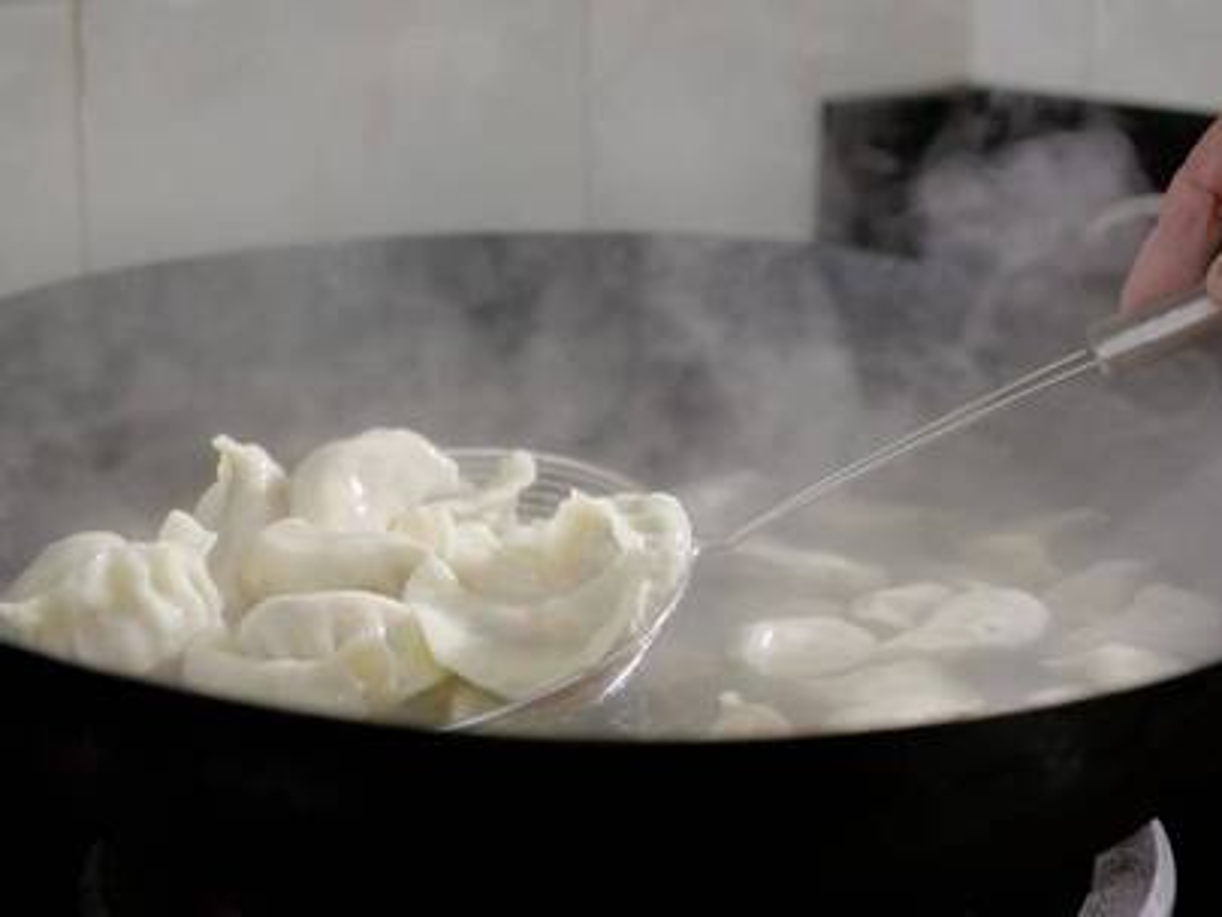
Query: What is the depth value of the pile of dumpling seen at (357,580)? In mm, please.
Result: 846 mm
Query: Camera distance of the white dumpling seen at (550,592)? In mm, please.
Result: 843 mm
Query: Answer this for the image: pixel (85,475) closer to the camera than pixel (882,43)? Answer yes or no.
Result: Yes
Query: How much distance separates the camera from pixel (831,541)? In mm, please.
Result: 969 mm
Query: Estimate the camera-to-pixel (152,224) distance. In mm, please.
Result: 979 mm
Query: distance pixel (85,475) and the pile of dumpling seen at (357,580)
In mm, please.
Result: 114 mm
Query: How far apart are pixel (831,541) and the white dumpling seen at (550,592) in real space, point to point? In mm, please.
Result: 152 mm
